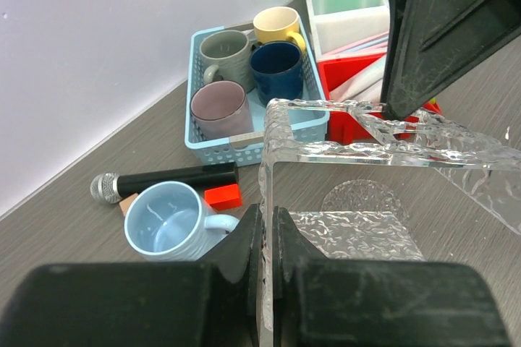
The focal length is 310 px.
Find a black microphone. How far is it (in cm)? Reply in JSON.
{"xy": [114, 187], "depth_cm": 47.5}
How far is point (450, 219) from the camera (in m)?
0.41
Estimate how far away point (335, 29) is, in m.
0.58
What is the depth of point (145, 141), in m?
0.58
